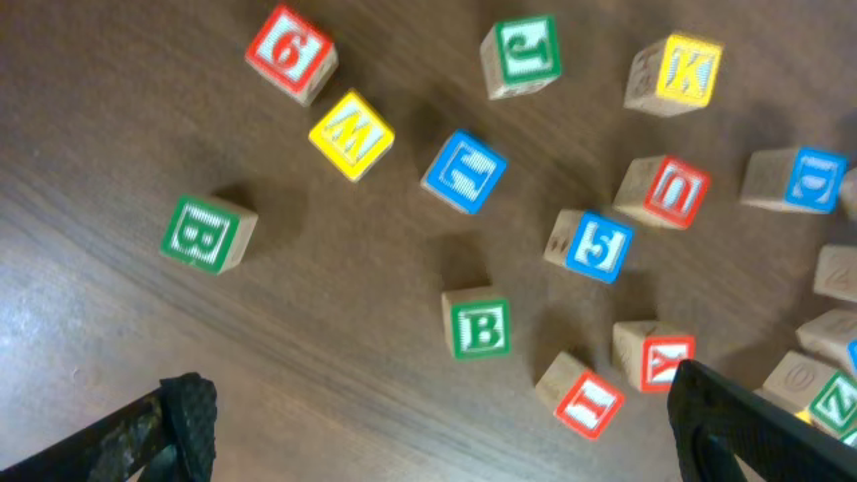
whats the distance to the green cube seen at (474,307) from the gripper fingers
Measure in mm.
Approx. 128mm.
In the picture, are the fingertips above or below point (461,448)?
Above.
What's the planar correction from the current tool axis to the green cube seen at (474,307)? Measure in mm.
Right by 24mm, then down by 55mm.
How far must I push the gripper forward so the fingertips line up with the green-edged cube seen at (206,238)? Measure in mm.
Approx. 113mm.
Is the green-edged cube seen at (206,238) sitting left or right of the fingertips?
Left.
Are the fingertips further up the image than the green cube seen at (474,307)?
No.
